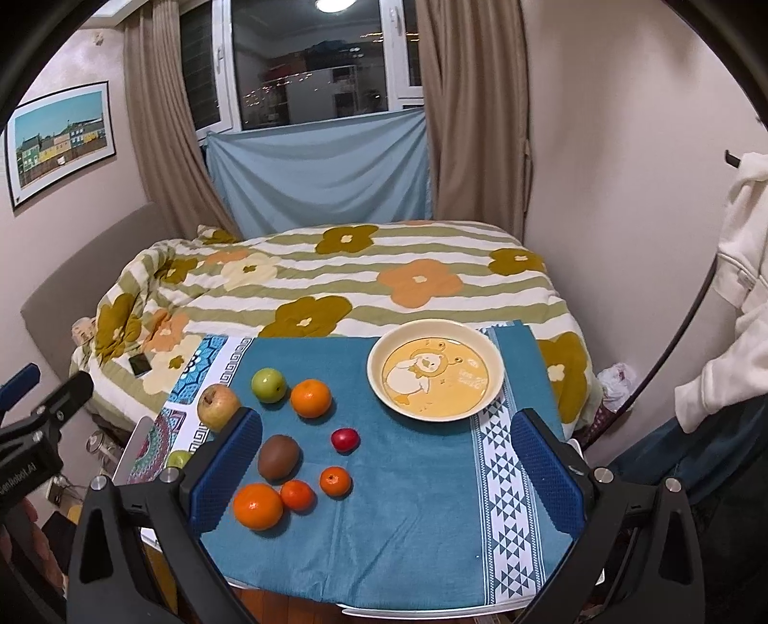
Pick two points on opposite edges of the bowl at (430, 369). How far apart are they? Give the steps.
True size ≈ 20.7 cm
Edges: (366, 370), (504, 370)
Size in the image = 504 - 366 = 138 px
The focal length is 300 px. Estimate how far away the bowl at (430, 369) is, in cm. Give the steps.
Distance = focal length × true size / size in the image = 300 × 20.7 / 138 = 45.0 cm
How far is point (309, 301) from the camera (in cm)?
95.3
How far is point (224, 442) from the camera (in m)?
0.081
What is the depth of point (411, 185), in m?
1.543
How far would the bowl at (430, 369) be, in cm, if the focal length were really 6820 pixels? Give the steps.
Distance = focal length × true size / size in the image = 6820 × 20.7 / 138 = 1023.0 cm
